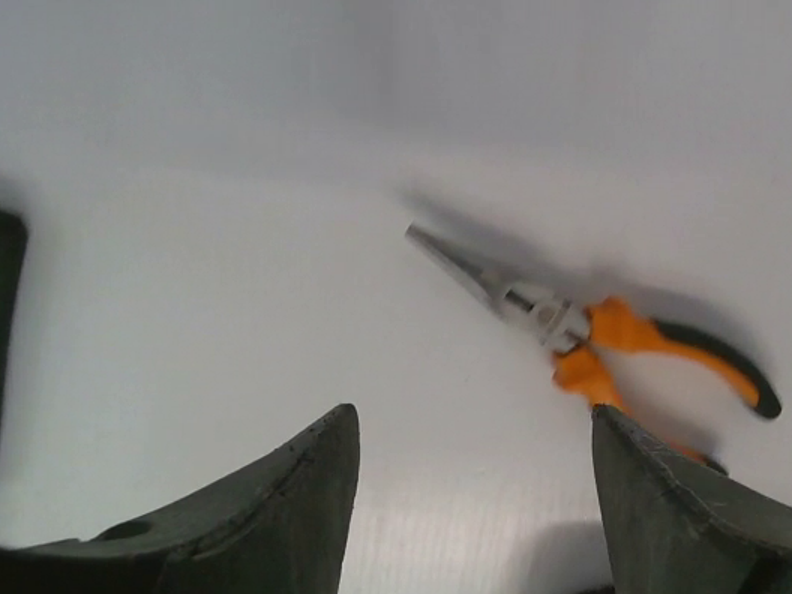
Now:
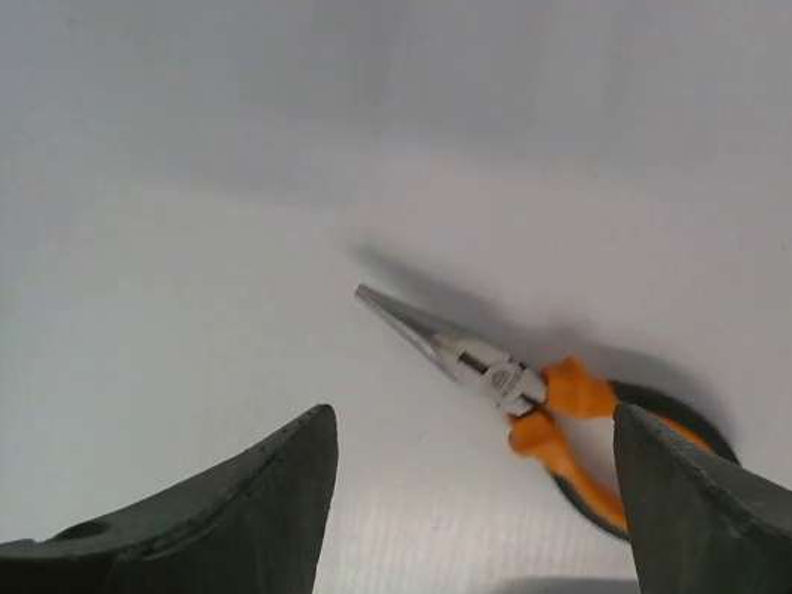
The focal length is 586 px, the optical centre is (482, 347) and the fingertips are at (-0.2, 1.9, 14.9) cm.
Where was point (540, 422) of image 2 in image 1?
[584, 358]
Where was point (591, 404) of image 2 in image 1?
[635, 338]
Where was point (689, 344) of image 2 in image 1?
[725, 281]
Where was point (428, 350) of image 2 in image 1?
[475, 287]
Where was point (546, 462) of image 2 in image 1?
[591, 398]
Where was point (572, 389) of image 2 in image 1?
[615, 324]
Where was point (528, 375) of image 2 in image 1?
[573, 312]
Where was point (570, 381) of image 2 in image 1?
[613, 317]
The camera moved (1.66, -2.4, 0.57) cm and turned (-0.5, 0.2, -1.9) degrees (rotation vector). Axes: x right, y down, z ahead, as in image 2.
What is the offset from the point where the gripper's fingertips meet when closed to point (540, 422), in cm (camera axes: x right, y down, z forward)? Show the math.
Match in image 1: (584, 358)
Lens distortion: small
With the camera's turn undone = (584, 358) rotated by (0.5, -0.2, 1.9) degrees = (582, 356)
Disparity in y = 356 − 422 = -66 px
Pixels from centre = 356 − 347 = 9 px
Depth = (focal length × move down − pixels from centre × move ahead) / disparity = (586 × (-2.4) − 9 × 0.57) / (-66) = (-1406.4 − 5.13) / (-66) = -1411.53 / (-66) = 21.4 cm
Right of the camera = (x − centre x) × depth / focal length = (540 − 482) × 21.4 / 586 = 2.1 cm
Down from the camera = (y − centre y) × depth / focal length = (422 − 347) × 21.4 / 586 = 2.7 cm
From the fingertips = (right, down, depth) − fingertips = (2.1, 2.7, 21.4) − (-0.2, 1.9, 14.9) = (2.3, 0.8, 6.5) cm
Would closing now pinch that exact spot? no
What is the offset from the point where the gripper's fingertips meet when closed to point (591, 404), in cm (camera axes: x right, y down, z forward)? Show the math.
Match in image 1: (635, 338)
Lens distortion: small
With the camera's turn undone = (635, 338) rotated by (0.5, -0.2, 1.9) degrees = (633, 338)
Disparity in y = 338 − 404 = -66 px
Pixels from centre = 338 − 347 = -9 px
Depth = (focal length × move down − pixels from centre × move ahead) / disparity = (586 × (-2.4) − (-9) × 0.57) / (-66) = (-1406.4 − (-5.13)) / (-66) = -1401.27 / (-66) = 21.2 cm
Right of the camera = (x − centre x) × depth / focal length = (591 − 482) × 21.2 / 586 = 3.9 cm
Down from the camera = (y − centre y) × depth / focal length = (404 − 347) × 21.2 / 586 = 2.1 cm
From the fingertips = (right, down, depth) − fingertips = (3.9, 2.1, 21.2) − (-0.2, 1.9, 14.9) = (4.1, 0.2, 6.3) cm
Would closing now pinch that exact spot? no
